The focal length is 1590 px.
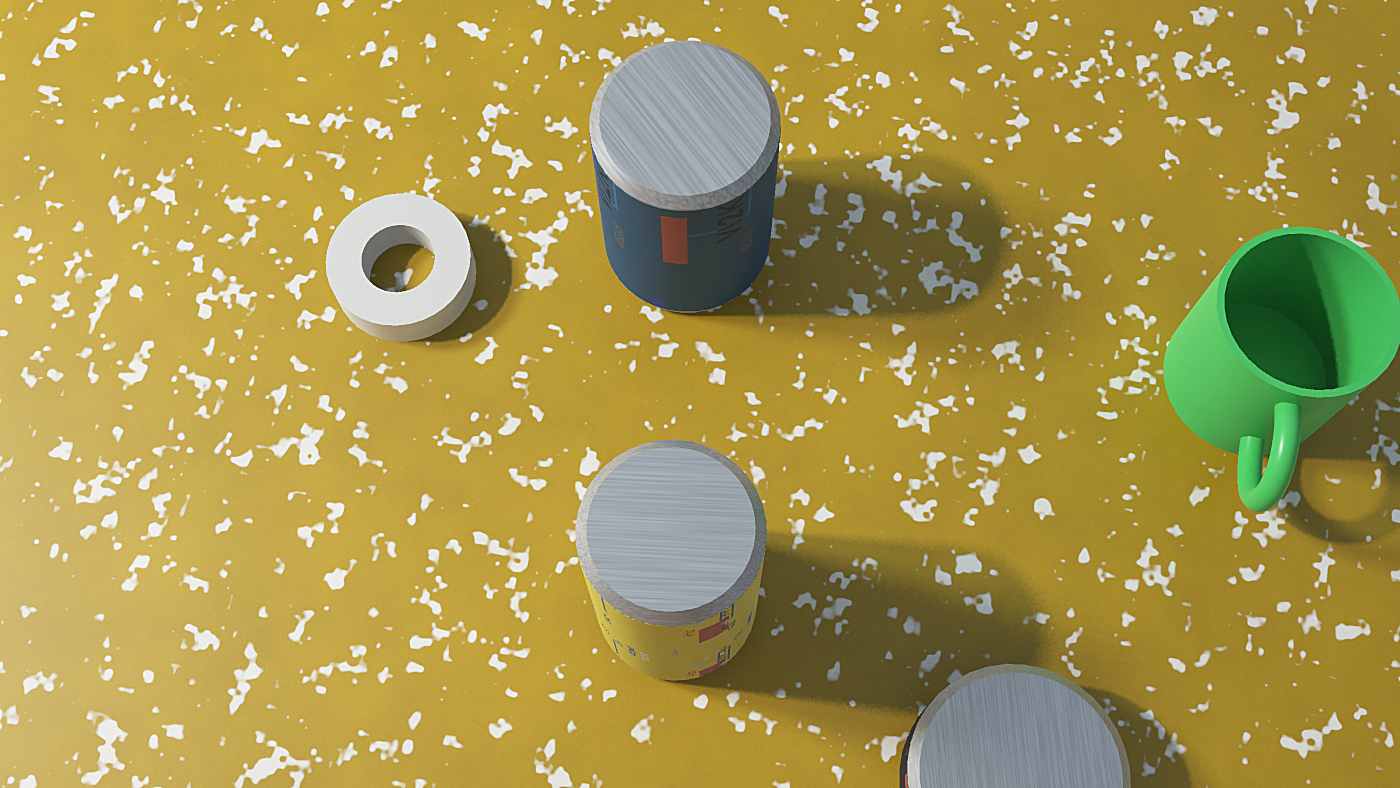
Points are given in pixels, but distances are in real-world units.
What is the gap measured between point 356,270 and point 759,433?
7.40 inches

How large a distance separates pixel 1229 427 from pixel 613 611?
0.918ft

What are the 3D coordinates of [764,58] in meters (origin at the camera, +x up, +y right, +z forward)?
(0.157, 0.030, 0.744)

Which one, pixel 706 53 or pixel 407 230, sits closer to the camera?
pixel 706 53

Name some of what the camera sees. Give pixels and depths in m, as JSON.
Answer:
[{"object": "mug", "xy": [1294, 335], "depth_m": 0.693}]

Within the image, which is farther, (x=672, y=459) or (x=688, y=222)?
(x=688, y=222)

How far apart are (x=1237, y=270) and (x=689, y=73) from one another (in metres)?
0.24

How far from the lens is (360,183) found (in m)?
0.72

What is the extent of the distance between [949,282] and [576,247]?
6.58 inches

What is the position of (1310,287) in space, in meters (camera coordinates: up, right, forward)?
(0.045, 0.256, 0.666)

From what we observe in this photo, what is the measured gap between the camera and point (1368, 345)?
642mm

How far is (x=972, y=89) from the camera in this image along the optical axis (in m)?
0.74

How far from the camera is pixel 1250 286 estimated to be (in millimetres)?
680

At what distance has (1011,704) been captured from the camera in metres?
0.61

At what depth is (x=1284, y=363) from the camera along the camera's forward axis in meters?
0.69

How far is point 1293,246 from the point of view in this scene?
64.1cm

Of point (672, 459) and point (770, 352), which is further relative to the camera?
point (770, 352)

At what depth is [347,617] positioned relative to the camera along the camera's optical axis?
656mm
